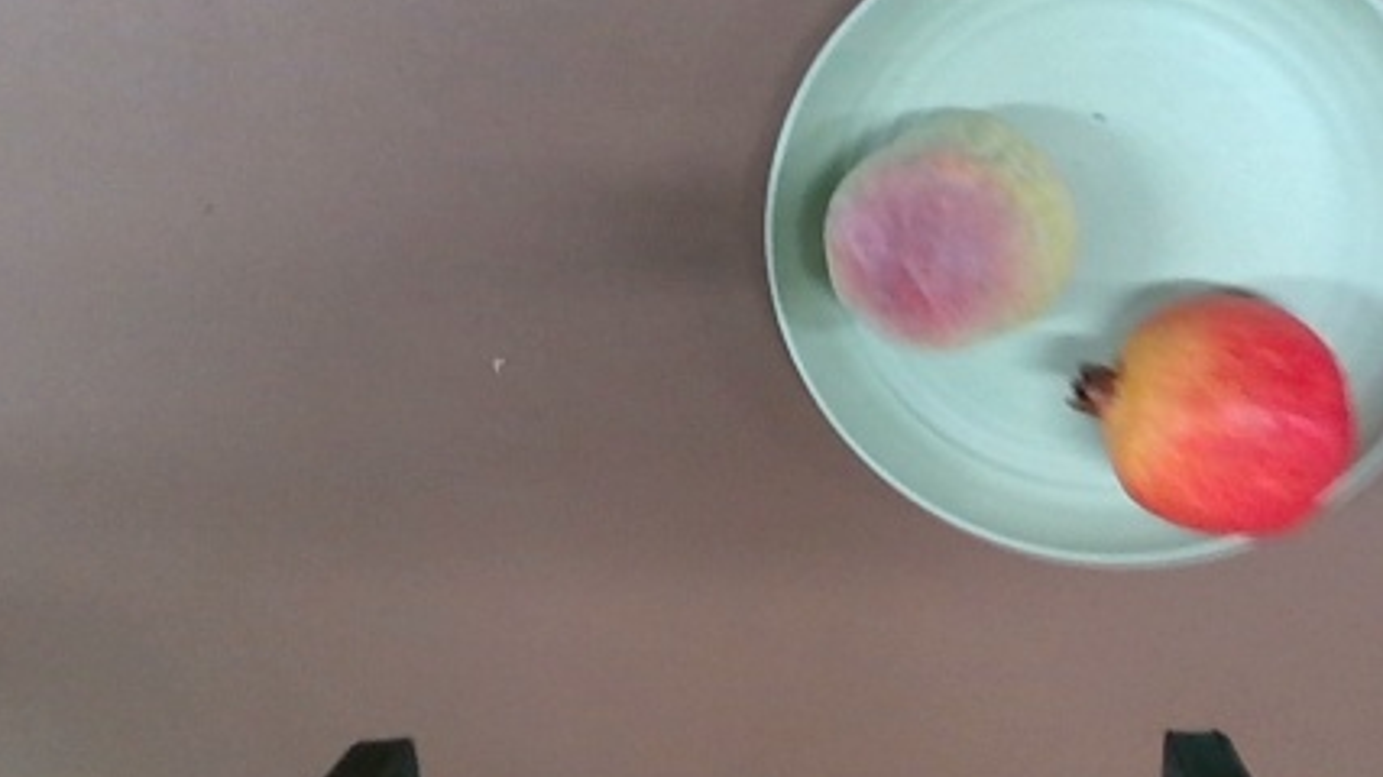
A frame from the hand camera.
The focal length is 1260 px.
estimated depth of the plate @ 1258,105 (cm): 39.7
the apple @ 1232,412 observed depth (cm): 36.8
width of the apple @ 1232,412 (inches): 3.0
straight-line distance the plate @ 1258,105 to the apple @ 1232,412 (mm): 101
